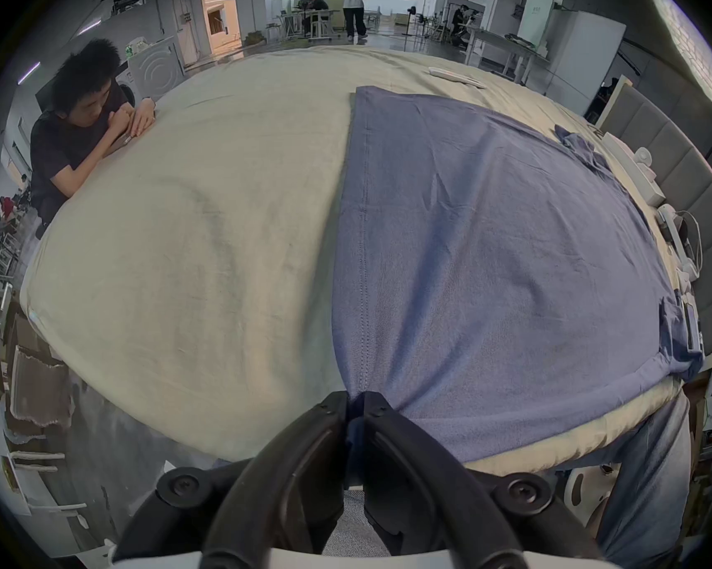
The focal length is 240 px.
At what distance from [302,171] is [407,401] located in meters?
0.214

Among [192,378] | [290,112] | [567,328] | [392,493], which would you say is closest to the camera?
[392,493]

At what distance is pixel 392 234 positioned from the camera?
176 mm

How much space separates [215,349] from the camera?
136mm

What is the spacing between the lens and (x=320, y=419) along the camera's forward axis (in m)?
0.079

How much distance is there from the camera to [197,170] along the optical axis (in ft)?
0.725

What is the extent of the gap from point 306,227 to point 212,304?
9.2cm

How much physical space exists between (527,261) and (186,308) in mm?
283

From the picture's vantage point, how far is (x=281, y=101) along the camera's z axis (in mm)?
302

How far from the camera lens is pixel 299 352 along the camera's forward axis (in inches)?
5.42

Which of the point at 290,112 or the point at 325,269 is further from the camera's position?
the point at 290,112

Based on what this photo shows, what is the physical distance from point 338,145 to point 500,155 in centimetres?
21.2

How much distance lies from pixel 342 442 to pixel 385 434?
2.3cm

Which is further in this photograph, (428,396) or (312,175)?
(312,175)

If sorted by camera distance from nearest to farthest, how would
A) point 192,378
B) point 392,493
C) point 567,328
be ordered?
1. point 392,493
2. point 192,378
3. point 567,328

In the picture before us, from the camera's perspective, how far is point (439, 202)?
19.5 centimetres

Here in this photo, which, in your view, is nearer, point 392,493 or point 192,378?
point 392,493

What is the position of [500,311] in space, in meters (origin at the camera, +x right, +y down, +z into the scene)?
(0.107, 0.019, 0.152)

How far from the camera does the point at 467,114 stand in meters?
0.299

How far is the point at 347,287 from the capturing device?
0.509 ft

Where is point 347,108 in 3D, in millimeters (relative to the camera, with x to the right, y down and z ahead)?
(-14, -254, 280)

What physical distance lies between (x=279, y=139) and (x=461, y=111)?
11.87 inches

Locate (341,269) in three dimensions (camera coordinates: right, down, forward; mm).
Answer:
(-10, -11, 161)
